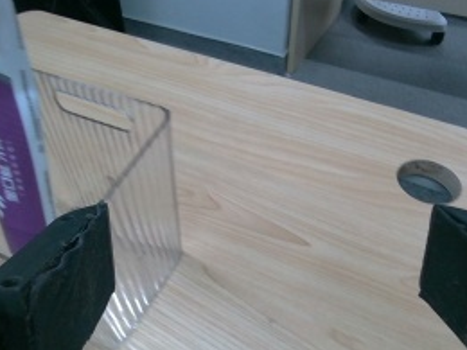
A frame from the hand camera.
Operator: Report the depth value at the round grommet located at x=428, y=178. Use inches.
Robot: Close to 12.7 in.
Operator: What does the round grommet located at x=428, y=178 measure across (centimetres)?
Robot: 5.0 cm
